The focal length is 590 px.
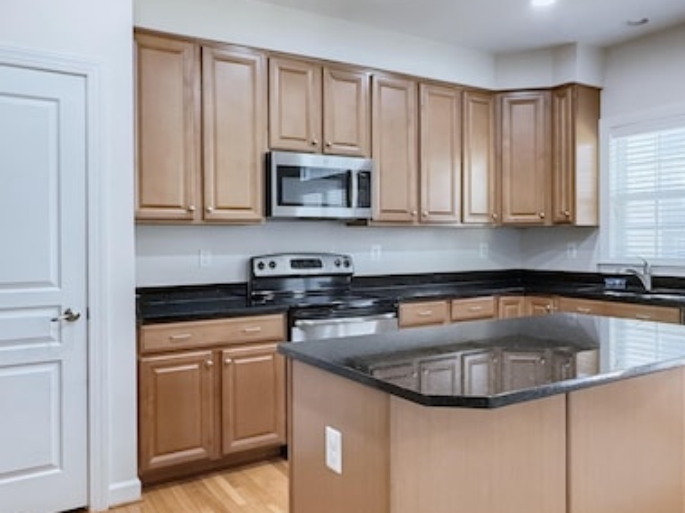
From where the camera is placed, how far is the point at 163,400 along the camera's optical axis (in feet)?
10.5

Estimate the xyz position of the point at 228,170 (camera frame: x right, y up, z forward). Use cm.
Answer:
(-69, 53, 363)

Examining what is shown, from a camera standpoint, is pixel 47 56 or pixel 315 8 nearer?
pixel 47 56

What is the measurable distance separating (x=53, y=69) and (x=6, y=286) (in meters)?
1.03

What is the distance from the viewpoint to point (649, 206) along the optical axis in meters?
4.47

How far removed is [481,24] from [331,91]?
1214 mm

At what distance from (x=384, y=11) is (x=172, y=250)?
213 centimetres

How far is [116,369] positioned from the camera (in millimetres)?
3009

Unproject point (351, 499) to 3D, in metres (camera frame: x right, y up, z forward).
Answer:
(0.03, -0.73, 1.78)

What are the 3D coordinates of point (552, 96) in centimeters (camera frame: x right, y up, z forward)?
(172, 131, 475)

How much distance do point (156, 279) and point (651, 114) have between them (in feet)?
12.4

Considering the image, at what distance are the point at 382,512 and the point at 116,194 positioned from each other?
6.90 feet

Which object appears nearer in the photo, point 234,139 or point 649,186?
point 234,139

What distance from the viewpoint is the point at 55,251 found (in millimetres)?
2845

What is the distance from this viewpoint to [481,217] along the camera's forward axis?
15.8 feet

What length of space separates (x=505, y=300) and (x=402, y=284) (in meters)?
0.82

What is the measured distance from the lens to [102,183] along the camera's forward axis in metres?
2.94

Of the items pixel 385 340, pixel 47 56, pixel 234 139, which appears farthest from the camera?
pixel 234 139

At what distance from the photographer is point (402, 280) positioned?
4790mm

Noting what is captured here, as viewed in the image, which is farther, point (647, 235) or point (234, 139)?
point (647, 235)

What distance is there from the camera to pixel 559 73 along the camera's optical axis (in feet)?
15.4

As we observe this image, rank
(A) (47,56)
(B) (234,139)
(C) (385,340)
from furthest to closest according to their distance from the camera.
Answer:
1. (B) (234,139)
2. (A) (47,56)
3. (C) (385,340)

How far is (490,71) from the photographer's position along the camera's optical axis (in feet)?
16.0
